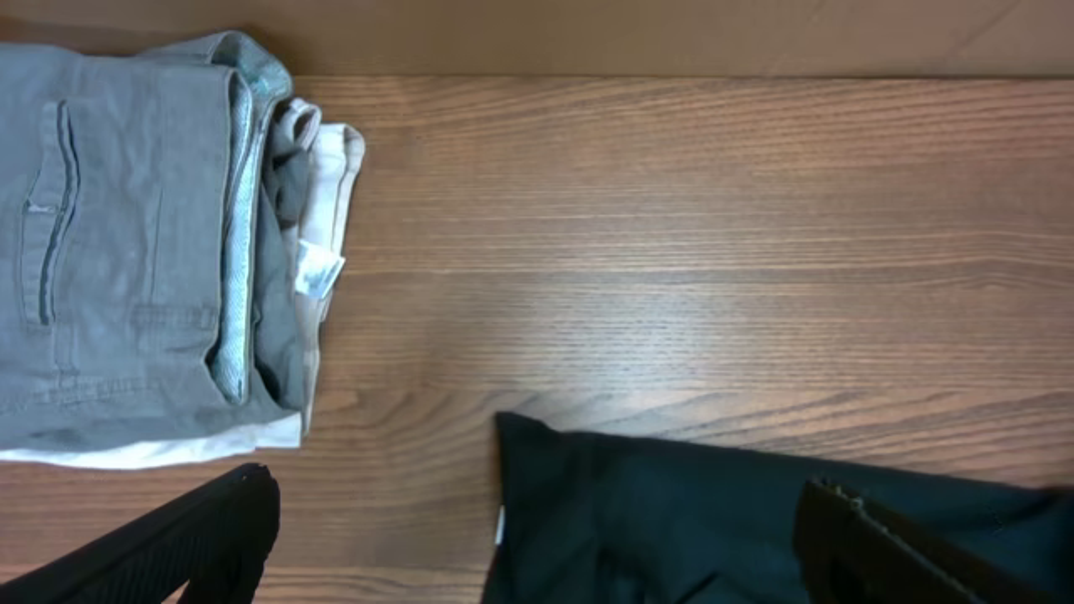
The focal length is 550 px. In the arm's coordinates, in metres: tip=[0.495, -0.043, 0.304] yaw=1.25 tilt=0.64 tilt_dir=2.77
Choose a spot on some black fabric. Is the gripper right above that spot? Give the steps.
Black fabric: pixel (650, 520)
Spot straight below the gripper: (521, 427)
Error right in the image ≈ 0.091 m
Error up in the image ≈ -0.065 m
Image right, in the arm's axes = (cos(yaw), sin(yaw)) = (cos(1.25), sin(1.25)) = (0.315, 0.949)
Image up, in the arm's axes = (-sin(yaw), cos(yaw)) = (-0.949, 0.315)
Move = error right * image right + error up * image up = 0.091 * (0.315, 0.949) + (-0.065) * (-0.949, 0.315) = (0.090, 0.066) m
Target = tip + move = (0.495, -0.043) + (0.090, 0.066) = (0.585, 0.023) m
Length of the move = sqrt(0.090^2 + 0.066^2) = 0.112 m
Lined up (within 0.02 m)? 0.112 >= 0.02, so no
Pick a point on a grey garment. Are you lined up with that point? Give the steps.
Grey garment: pixel (113, 123)
Spot straight below the gripper: (521, 427)
Error right in the image ≈ -0.225 m
Error up in the image ≈ 0.163 m
Image right, in the arm's axes = (cos(yaw), sin(yaw)) = (cos(1.25), sin(1.25)) = (0.315, 0.949)
Image up, in the arm's axes = (-sin(yaw), cos(yaw)) = (-0.949, 0.315)
Move = error right * image right + error up * image up = -0.225 * (0.315, 0.949) + 0.163 * (-0.949, 0.315) = (-0.226, -0.162) m
Target = tip + move = (0.495, -0.043) + (-0.226, -0.162) = (0.269, -0.205) m
Length of the move = sqrt((-0.226)^2 + (-0.162)^2) = 0.278 m
Lined up (within 0.02 m)? 0.278 >= 0.02, so no
